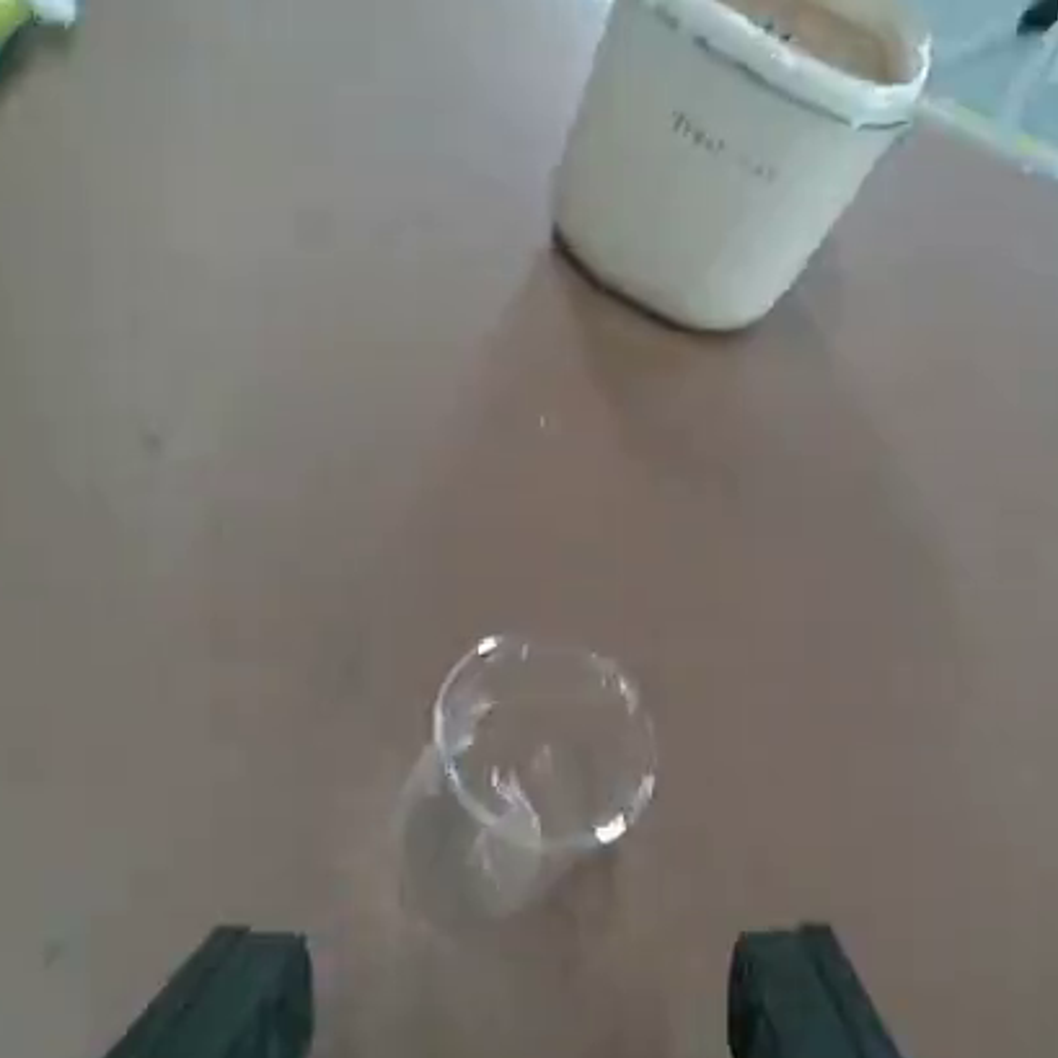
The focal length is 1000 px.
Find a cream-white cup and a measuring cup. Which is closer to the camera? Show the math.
Cream-white cup: at (728, 169), depth ≈ 41.0 cm
Measuring cup: at (534, 777), depth ≈ 32.7 cm
Comparison: 32.7 < 41.0
Answer: measuring cup
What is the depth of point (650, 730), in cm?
35.4
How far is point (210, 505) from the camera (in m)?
0.337
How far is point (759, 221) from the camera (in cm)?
42.9
